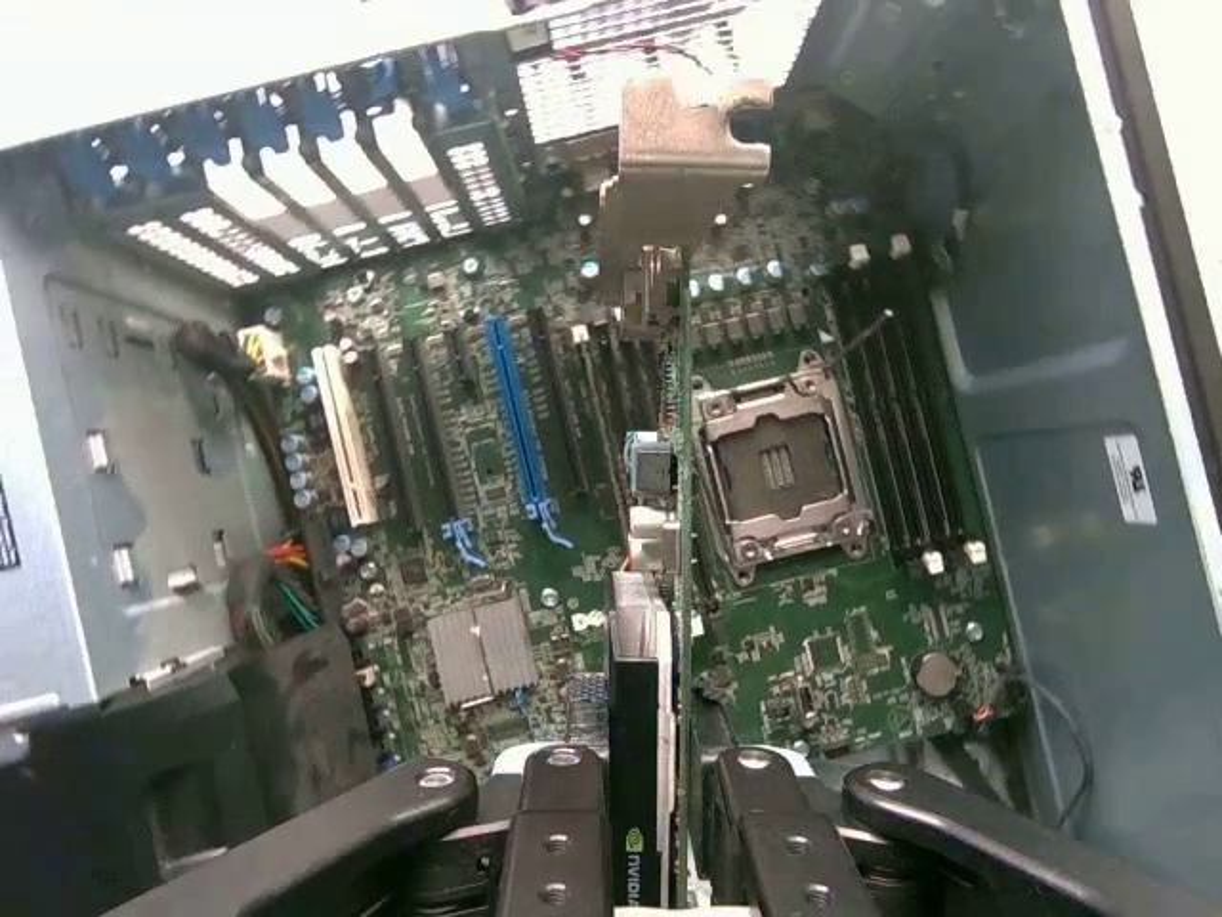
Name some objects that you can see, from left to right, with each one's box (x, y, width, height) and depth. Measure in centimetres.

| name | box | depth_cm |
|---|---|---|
| computer case | [0, 0, 1222, 896] | 26.2 |
| green motherboard | [252, 185, 758, 585] | 36.3 |

